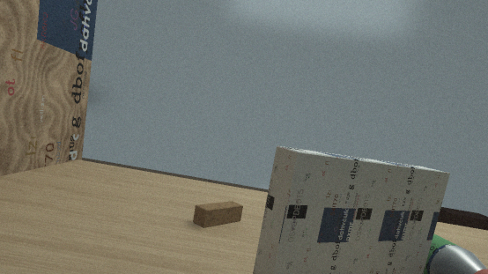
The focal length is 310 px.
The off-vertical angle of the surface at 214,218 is 0°.
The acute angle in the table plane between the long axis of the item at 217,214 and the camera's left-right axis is 48°.
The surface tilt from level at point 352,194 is 90°.
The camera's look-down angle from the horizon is 3°.
